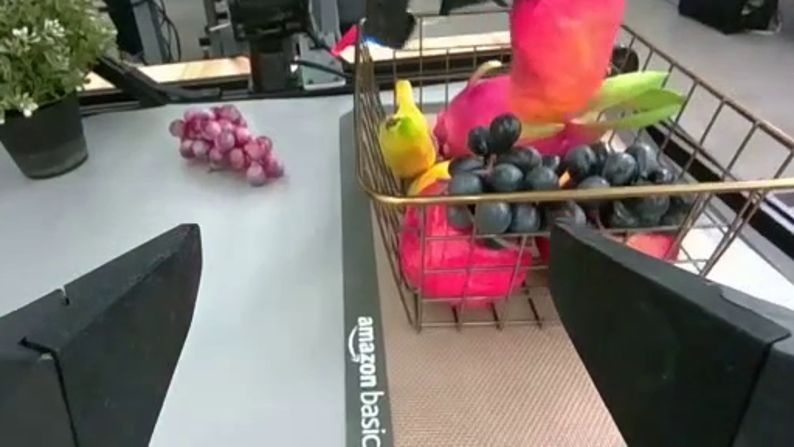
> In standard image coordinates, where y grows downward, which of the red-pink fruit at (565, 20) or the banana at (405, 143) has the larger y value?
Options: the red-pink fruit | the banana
the banana
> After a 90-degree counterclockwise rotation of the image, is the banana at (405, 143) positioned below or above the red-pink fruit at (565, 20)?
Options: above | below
below
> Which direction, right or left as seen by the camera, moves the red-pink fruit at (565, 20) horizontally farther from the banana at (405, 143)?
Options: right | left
right
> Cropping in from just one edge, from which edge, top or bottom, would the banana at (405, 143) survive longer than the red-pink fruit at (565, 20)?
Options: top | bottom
top
